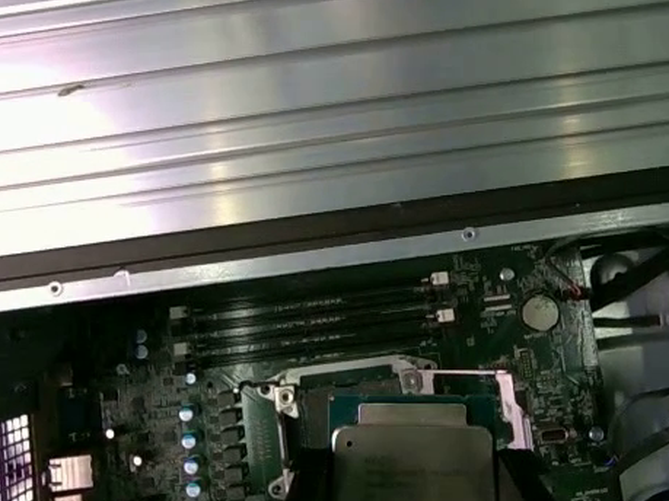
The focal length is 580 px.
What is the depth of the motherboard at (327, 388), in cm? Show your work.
Actual size ≈ 28.6 cm
Opposite edges: (100, 399), (600, 375)
Apparent size = √((600 − 100)² + (399 − 375)²) = 501 px
Depth = focal length × actual size ÷ apparent size = 580 × 28.6 ÷ 501 = 33.1 cm
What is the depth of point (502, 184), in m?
0.367
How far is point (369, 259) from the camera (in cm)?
18.8
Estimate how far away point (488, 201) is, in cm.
18.7
